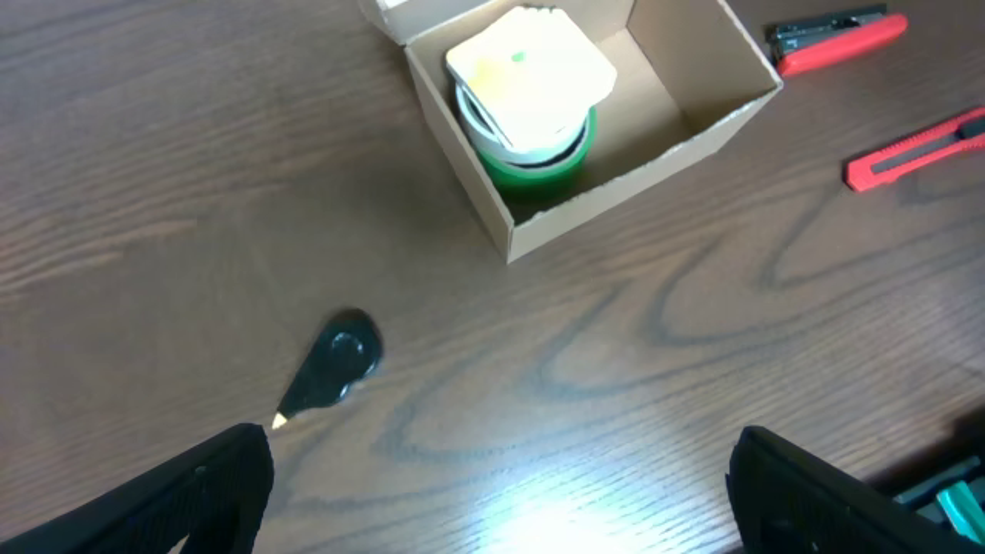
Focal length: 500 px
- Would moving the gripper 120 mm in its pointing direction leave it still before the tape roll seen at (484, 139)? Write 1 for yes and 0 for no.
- 1
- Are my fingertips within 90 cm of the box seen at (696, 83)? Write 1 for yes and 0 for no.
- 1
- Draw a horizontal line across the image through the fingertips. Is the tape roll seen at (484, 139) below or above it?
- above
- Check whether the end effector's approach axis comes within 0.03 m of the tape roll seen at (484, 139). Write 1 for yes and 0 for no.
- 1
